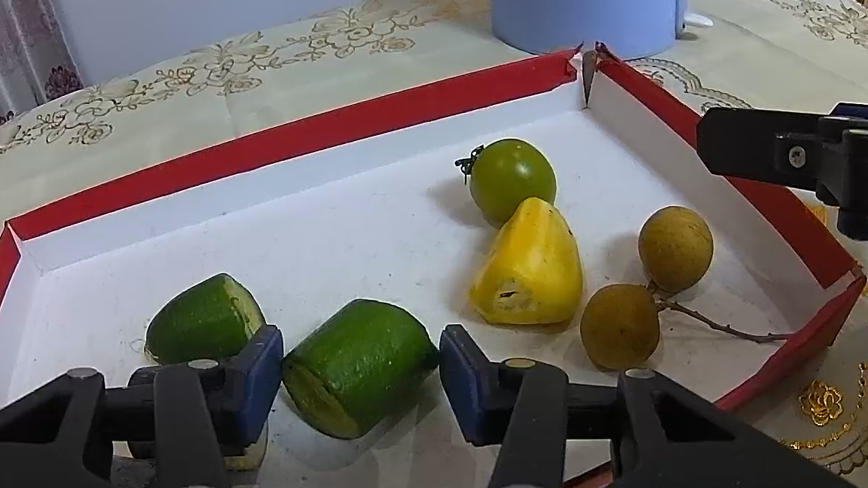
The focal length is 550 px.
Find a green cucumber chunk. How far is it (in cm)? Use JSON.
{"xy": [359, 368], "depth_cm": 13.6}
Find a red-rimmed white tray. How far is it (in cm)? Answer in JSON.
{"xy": [331, 209], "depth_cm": 25.4}
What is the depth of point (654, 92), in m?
0.23
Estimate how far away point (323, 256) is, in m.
0.23
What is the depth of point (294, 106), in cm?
35.5
